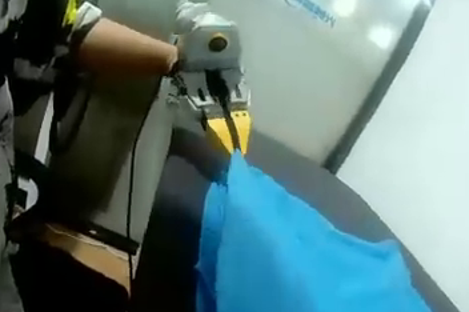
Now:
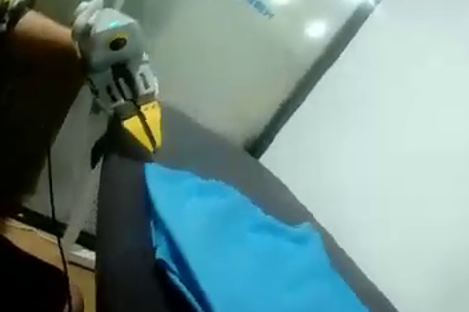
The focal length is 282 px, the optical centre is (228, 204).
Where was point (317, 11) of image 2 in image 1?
[379, 15]
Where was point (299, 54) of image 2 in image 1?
[366, 61]
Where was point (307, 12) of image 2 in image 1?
[369, 17]
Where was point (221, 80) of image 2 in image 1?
[291, 94]
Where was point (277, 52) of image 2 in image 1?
[344, 62]
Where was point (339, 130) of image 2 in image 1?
[413, 139]
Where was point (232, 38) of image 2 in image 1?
[297, 49]
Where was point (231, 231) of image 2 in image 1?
[299, 249]
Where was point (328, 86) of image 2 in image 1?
[398, 93]
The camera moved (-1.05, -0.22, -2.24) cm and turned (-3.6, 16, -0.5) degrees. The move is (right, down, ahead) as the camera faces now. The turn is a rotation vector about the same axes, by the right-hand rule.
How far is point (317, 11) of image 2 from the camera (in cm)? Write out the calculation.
Same point in image 1: (379, 15)
Lens distortion: too large to triangulate
Depth by eye ~ 96.3 cm
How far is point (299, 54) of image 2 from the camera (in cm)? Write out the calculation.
Same point in image 1: (366, 61)
Lens distortion: too large to triangulate
Depth by eye ~ 106.6 cm
